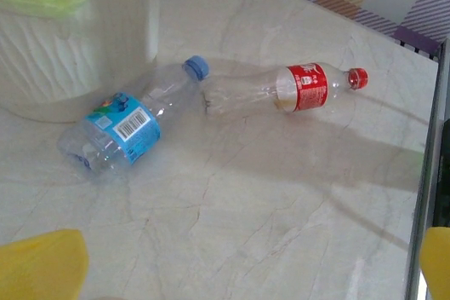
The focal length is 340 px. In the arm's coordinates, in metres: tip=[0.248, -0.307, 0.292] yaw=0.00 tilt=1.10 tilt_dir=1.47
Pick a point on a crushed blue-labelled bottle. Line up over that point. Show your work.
Crushed blue-labelled bottle: pixel (129, 123)
Going straight down, the gripper lands: below the image
Error right in the image ≈ -0.089 m
Error up in the image ≈ 0.175 m
Image right, in the arm's axes = (cos(yaw), sin(yaw)) = (cos(0.00), sin(0.00)) = (1.000, 0.000)
Image up, in the arm's axes = (-sin(yaw), cos(yaw)) = (0.000, 1.000)
Move = error right × image right + error up × image up = -0.089 × (1.000, 0.000) + 0.175 × (0.000, 1.000) = (-0.089, 0.175) m
Goal = tip + move = (0.248, -0.307) + (-0.089, 0.175) = (0.159, -0.132) m
Distance to move = √((-0.089)² + 0.175²) = 0.196 m
Lined up before moving (within 0.02 m)? 0.196 ≥ 0.02, so no
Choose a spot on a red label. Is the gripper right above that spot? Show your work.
Red label: pixel (310, 80)
Going straight down, the gripper lands: below the image
Error right in the image ≈ 0.117 m
Error up in the image ≈ 0.270 m
Image right, in the arm's axes = (cos(yaw), sin(yaw)) = (cos(0.00), sin(0.00)) = (1.000, 0.000)
Image up, in the arm's axes = (-sin(yaw), cos(yaw)) = (0.000, 1.000)
Move = error right × image right + error up × image up = 0.117 × (1.000, 0.000) + 0.270 × (0.000, 1.000) = (0.117, 0.270) m
Goal = tip + move = (0.248, -0.307) + (0.117, 0.270) = (0.365, -0.037) m
Distance to move = √(0.117² + 0.270²) = 0.294 m
Lined up (within 0.02 m)? 0.294 ≥ 0.02, so no
